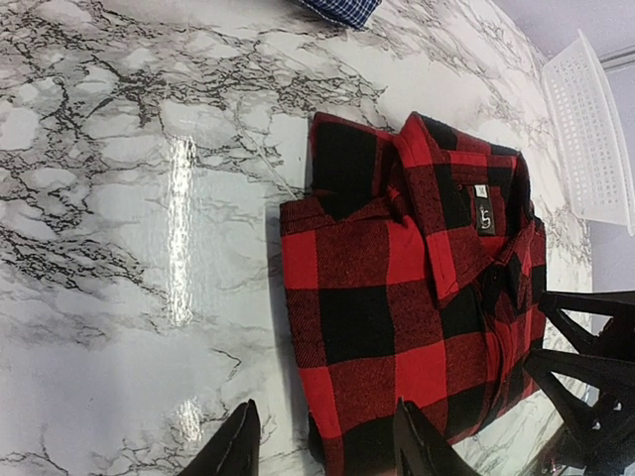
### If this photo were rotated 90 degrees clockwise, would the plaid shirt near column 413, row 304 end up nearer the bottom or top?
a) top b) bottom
b)

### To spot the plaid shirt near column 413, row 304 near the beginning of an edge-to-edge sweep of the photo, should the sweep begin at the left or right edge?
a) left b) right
b)

